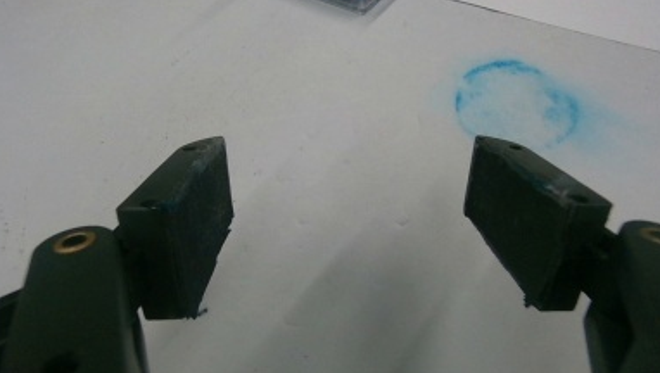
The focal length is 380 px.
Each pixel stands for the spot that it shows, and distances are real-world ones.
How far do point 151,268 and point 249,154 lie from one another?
0.095m

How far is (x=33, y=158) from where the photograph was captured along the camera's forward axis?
0.589ft

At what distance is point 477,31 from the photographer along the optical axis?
0.174 m

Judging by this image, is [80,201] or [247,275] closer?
[247,275]

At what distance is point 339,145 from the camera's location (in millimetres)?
153

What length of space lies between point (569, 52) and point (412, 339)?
0.138m

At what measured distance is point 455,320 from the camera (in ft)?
0.370

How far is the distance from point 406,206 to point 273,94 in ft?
0.274

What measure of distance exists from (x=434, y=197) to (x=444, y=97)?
0.049 metres

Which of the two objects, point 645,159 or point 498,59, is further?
point 498,59

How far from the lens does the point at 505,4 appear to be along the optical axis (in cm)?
18.0

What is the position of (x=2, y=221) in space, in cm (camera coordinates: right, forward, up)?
(-14.2, 16.2, -1.5)

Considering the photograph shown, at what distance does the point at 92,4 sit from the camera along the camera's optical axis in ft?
0.811

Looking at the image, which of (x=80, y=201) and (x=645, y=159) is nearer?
(x=645, y=159)

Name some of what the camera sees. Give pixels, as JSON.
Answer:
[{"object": "smudged blue ring", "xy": [515, 104]}]

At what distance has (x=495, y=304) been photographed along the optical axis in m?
0.113

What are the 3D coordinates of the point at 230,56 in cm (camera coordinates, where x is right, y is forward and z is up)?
(-5.2, 19.4, 6.8)

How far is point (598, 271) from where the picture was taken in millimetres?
66
